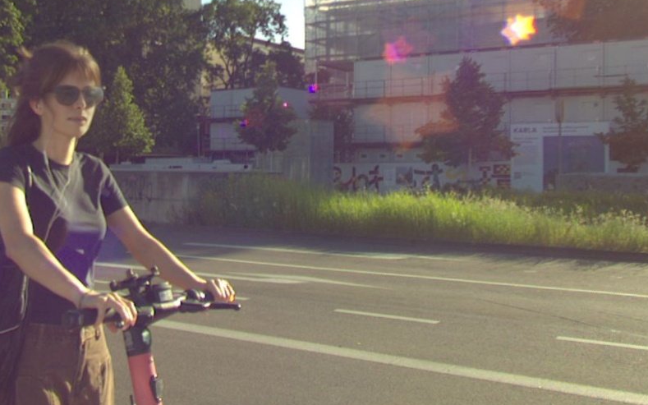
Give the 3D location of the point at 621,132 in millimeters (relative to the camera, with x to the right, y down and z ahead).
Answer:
(15680, -3841, 48459)

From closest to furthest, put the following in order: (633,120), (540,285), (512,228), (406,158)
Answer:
(540,285), (512,228), (633,120), (406,158)

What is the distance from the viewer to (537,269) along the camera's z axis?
37.0ft

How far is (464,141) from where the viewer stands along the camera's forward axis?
1184 inches

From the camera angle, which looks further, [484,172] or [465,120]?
[484,172]

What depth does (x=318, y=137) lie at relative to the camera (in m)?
46.2

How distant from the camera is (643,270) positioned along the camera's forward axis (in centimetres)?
1120

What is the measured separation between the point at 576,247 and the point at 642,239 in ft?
2.76

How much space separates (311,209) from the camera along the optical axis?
49.2 ft

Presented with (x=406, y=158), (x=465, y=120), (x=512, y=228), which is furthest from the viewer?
(x=406, y=158)

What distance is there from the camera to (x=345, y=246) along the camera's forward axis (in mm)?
13643

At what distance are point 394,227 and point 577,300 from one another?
533cm

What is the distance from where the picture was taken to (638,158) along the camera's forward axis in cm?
4377

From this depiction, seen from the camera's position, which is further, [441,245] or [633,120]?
[633,120]

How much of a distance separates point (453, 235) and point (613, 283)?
155 inches

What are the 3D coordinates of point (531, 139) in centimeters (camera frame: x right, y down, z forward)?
(1119, -356, 4875)

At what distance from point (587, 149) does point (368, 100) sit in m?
13.6

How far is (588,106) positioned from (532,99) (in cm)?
295

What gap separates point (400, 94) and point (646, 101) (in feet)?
47.6

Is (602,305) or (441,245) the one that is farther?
(441,245)

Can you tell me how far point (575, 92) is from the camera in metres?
49.4

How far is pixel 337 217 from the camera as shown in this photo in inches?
579

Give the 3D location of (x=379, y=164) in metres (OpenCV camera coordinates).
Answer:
(3.35, -2.47, 54.76)
